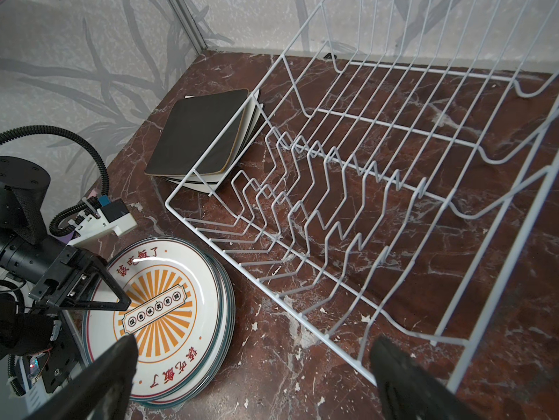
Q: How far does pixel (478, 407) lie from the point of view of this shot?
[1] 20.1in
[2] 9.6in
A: 2
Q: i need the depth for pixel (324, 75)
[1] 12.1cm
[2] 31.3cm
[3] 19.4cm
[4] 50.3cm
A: 4
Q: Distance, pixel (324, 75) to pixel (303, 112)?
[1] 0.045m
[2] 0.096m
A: 2
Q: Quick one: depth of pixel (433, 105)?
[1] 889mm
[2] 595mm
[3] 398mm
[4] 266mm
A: 3
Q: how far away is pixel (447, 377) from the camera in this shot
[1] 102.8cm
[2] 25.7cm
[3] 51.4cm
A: 2
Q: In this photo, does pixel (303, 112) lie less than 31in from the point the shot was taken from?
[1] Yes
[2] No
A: 1
